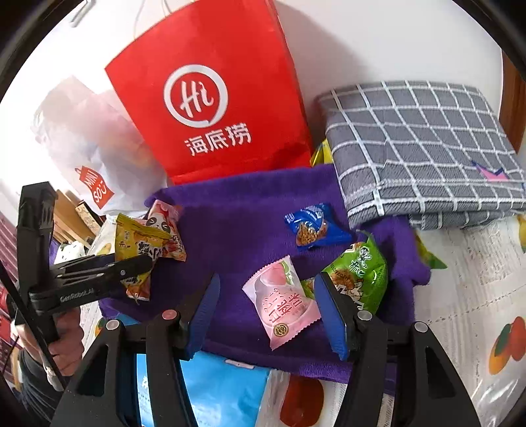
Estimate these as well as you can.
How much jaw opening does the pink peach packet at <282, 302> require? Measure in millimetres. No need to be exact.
42 millimetres
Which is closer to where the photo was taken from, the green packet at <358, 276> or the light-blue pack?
the light-blue pack
